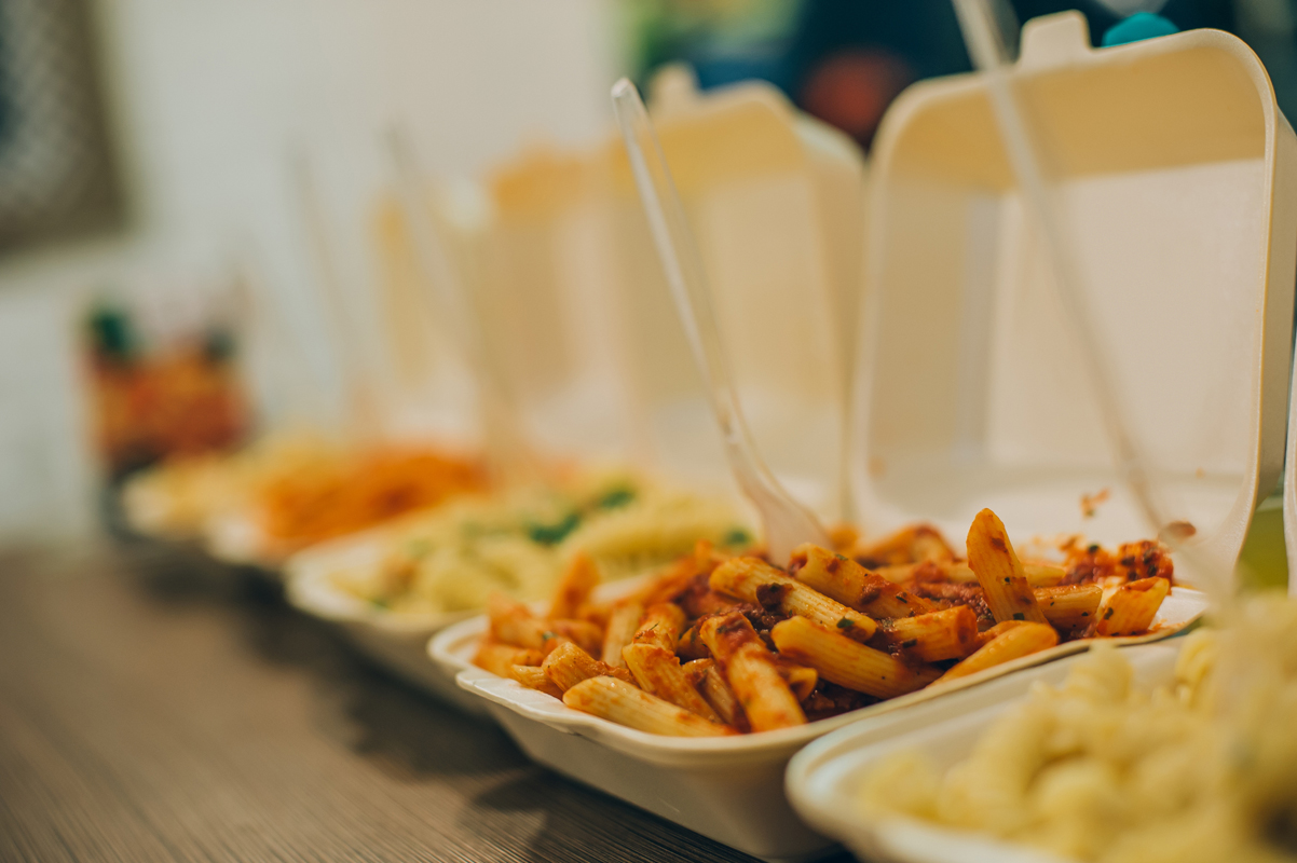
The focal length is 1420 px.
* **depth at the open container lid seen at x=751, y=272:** 19 in
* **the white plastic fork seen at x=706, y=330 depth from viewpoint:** 14 in
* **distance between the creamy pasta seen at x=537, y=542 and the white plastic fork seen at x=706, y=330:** 5 in
